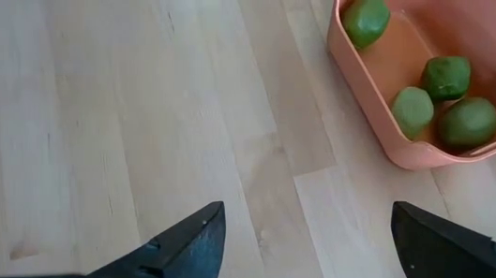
Looking at this photo, what's the depth of the orange basket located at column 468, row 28?
Answer: Approx. 30.3 centimetres.
How far to the left or right of where the gripper is pointing is the orange basket?
Answer: 18.0 centimetres right.
What's the end-effector-frame vertical offset between the gripper's line and the orange basket?
Answer: 8.1 centimetres up.
